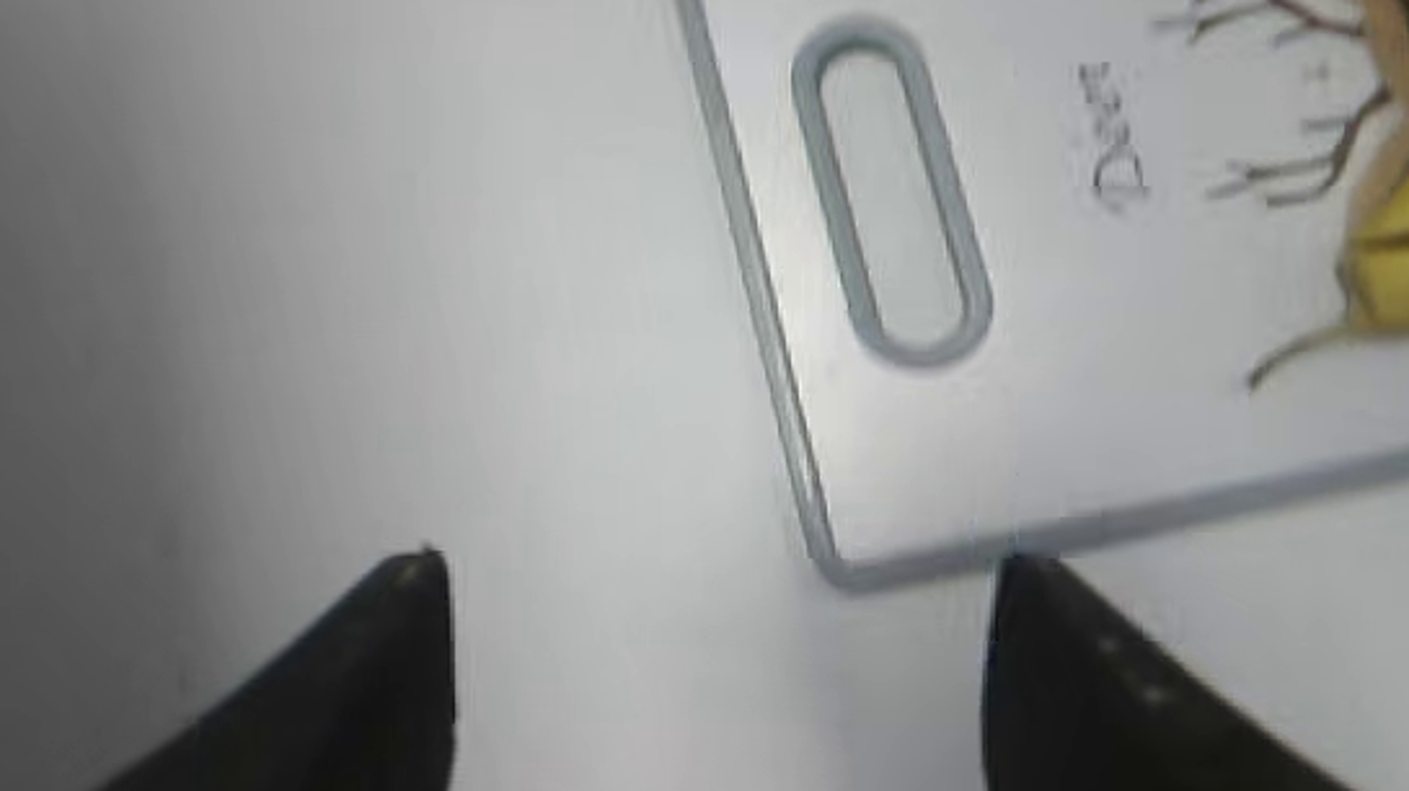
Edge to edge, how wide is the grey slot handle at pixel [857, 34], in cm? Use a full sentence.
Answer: The breadth of the grey slot handle at pixel [857, 34] is about 3.9 cm.
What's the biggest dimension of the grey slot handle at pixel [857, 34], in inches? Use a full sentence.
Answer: Based on the photo, the length of the grey slot handle at pixel [857, 34] is estimated at 4.1 in.
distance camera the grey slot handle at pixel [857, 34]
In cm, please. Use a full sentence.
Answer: The camera sees the grey slot handle at pixel [857, 34] at a depth of 37.2 cm.
